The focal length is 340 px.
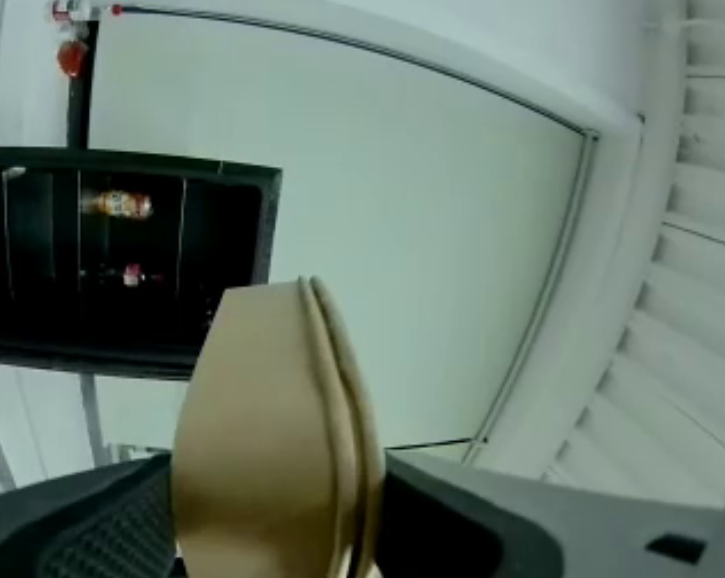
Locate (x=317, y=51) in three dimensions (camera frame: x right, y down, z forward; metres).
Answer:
(-0.113, -0.812, 1.049)

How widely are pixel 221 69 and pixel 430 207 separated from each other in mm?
944

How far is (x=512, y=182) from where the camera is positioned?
1558mm

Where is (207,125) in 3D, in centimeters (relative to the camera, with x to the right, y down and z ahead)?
(-48.6, -55.3, 99.7)

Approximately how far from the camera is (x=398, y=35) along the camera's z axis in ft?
3.338

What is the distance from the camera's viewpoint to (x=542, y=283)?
1878 mm

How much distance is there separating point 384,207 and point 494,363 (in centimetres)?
115.4

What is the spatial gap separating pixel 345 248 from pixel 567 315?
130.3cm

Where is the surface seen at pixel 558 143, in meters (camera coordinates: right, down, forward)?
(0.969, -0.681, 1.589)

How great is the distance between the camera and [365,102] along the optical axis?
1182mm

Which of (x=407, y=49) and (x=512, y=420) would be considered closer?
(x=407, y=49)

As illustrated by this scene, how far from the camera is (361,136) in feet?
4.006

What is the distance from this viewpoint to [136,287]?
2.363ft

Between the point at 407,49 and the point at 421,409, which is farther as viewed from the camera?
the point at 421,409

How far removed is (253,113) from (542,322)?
179.6 centimetres

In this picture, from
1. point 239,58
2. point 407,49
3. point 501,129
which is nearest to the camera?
point 239,58

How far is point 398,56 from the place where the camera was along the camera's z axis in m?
1.159

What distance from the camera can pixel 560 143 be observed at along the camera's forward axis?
1.596 metres

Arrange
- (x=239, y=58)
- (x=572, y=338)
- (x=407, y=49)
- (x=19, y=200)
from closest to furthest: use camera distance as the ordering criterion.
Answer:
(x=19, y=200), (x=239, y=58), (x=407, y=49), (x=572, y=338)

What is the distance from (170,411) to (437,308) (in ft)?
4.176

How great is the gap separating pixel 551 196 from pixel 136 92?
1.844 m

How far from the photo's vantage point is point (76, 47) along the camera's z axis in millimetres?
745

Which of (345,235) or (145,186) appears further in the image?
(345,235)
